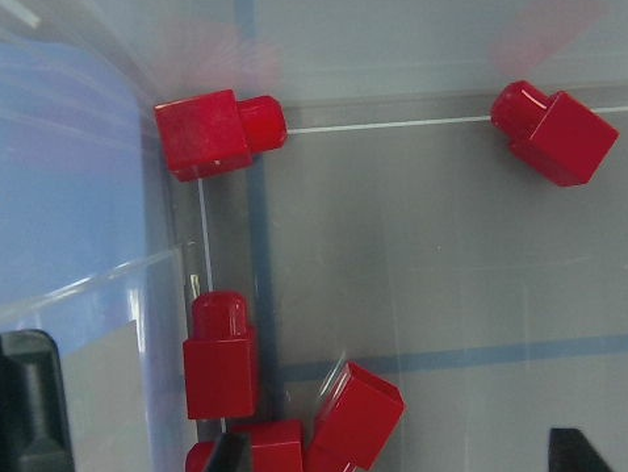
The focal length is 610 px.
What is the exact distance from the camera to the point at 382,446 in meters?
0.295

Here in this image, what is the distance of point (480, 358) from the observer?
12.86 inches

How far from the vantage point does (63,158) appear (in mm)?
207

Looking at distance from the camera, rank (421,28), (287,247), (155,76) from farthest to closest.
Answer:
(287,247) → (155,76) → (421,28)

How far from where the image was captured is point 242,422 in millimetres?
318

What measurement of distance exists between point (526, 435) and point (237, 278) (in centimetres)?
18.0

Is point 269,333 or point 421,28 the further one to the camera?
point 269,333

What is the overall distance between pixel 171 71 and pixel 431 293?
17.1cm

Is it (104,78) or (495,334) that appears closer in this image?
(104,78)

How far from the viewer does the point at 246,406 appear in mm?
287

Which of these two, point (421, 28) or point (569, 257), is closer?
point (421, 28)

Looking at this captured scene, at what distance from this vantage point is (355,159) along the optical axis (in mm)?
319

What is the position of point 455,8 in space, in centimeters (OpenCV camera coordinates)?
(5.0, -8.0, 21.2)

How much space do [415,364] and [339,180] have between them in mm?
107

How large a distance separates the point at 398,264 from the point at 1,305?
0.665ft

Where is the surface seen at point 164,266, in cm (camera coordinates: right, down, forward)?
(-7.1, 1.5, 29.8)

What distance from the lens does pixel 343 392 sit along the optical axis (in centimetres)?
29.5

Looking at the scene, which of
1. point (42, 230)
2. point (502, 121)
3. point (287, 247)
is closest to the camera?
point (42, 230)

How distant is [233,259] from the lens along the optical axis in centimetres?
32.0

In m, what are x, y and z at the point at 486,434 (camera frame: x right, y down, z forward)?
(0.095, 0.109, 0.329)

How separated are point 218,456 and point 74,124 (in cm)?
13.2

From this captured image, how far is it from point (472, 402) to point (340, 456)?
0.083 meters

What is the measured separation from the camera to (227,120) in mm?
284
